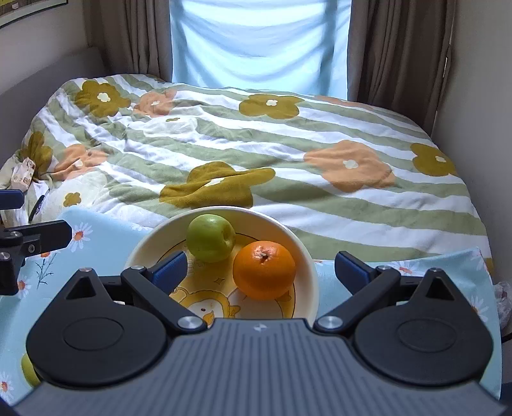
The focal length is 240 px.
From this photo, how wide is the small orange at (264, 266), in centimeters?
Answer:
6.0 centimeters
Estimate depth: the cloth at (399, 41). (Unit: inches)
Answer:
34.8 inches
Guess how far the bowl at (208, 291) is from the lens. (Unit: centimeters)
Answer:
23.8 centimeters
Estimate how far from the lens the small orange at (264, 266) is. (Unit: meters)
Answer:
0.210 meters
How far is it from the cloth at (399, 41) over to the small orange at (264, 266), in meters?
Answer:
1.324 meters
